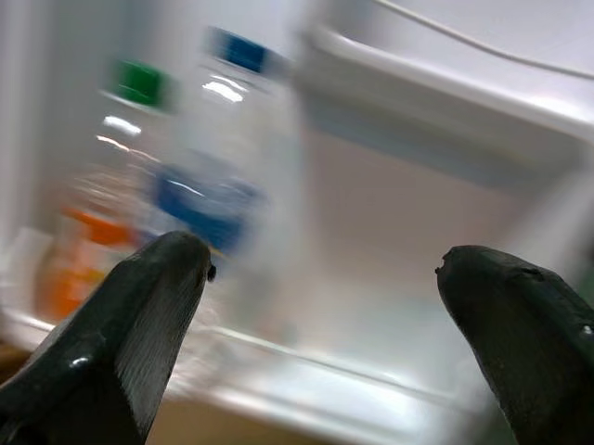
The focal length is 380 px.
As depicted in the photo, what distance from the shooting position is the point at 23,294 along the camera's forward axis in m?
0.21

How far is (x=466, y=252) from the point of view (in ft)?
0.30

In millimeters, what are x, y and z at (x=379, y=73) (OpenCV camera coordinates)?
(41, -72, 186)

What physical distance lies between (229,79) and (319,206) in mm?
102

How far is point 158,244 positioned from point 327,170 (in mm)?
169

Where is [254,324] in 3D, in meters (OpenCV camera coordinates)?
(-0.030, 0.079, 0.276)

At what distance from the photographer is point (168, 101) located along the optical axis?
20.4 centimetres

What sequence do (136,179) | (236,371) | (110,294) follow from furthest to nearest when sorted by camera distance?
(236,371) > (136,179) > (110,294)

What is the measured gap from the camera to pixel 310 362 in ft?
0.92

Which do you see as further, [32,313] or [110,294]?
[32,313]

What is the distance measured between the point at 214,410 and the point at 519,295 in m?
0.24

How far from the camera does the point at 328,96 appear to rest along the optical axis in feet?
0.69

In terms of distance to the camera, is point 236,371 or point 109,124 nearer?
point 109,124

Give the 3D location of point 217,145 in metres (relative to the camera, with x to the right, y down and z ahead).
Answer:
(-0.042, -0.039, 0.202)

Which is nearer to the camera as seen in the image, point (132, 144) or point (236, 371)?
point (132, 144)

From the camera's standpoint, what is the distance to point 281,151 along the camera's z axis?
232 millimetres

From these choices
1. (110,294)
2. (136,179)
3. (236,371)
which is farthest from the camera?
(236,371)

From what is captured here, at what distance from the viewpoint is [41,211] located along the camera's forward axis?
0.20m

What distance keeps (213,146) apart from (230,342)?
144 mm

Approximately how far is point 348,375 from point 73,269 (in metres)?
0.20

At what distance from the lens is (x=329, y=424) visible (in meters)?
0.25

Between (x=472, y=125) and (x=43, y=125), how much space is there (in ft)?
0.74

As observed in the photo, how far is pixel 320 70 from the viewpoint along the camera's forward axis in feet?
0.65
